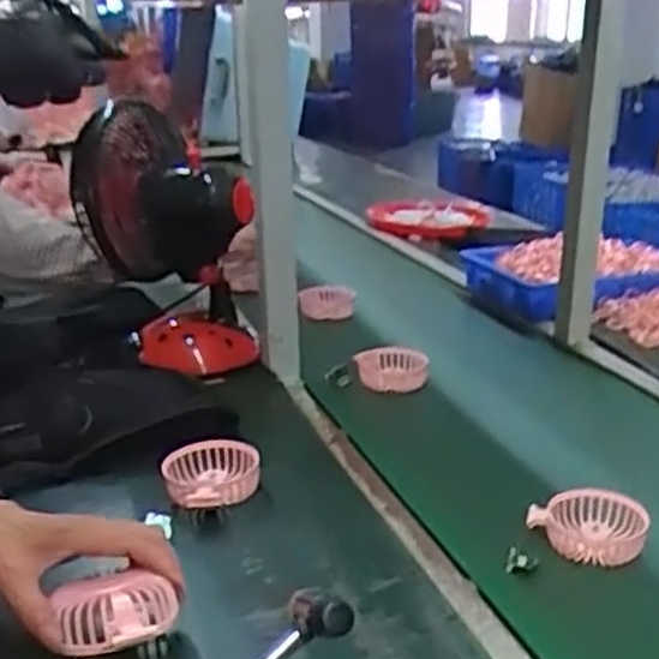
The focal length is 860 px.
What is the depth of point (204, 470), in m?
0.817
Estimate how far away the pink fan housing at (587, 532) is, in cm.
77.3
